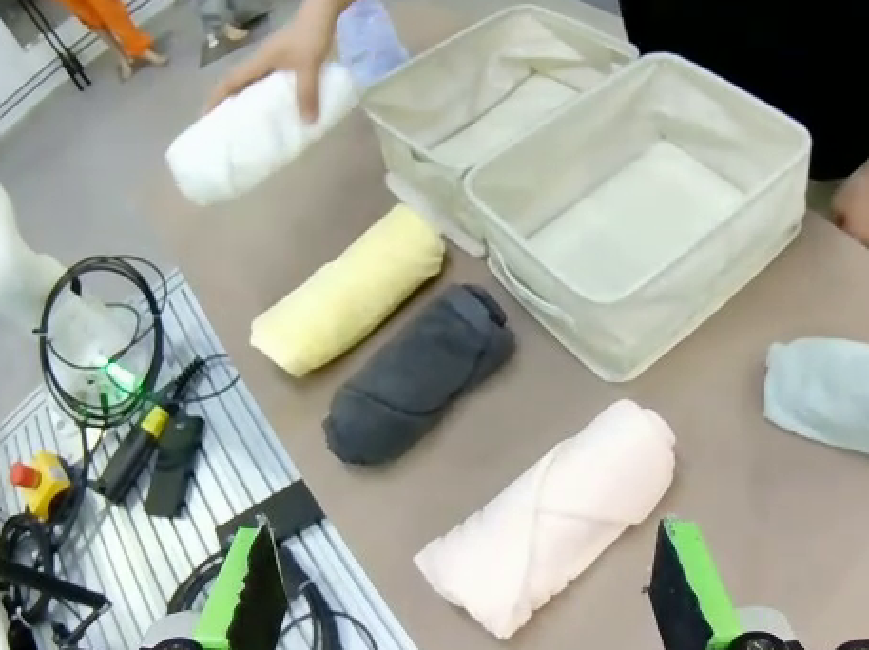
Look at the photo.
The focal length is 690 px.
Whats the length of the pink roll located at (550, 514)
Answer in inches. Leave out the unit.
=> 8.7
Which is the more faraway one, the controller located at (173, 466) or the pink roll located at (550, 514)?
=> controller
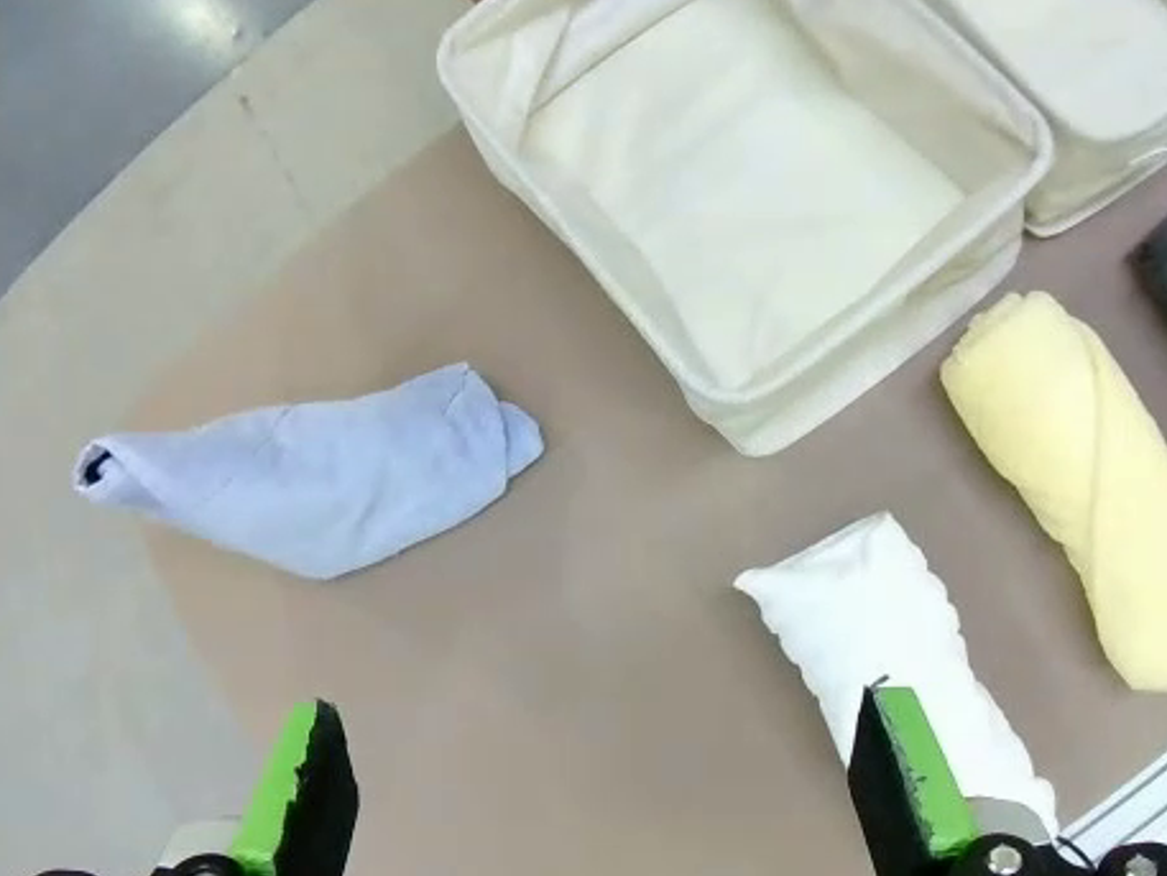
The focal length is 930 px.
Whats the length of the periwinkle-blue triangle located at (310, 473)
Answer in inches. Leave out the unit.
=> 8.8
